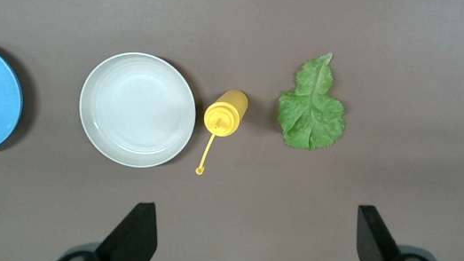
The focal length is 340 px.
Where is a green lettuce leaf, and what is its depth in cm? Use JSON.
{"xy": [310, 115], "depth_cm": 58.5}
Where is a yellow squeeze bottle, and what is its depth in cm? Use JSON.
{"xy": [224, 115], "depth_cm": 44.9}
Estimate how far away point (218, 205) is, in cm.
62.7
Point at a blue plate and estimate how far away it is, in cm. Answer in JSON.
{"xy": [9, 91], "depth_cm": 58.4}
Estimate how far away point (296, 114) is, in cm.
58.2
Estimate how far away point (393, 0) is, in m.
0.575
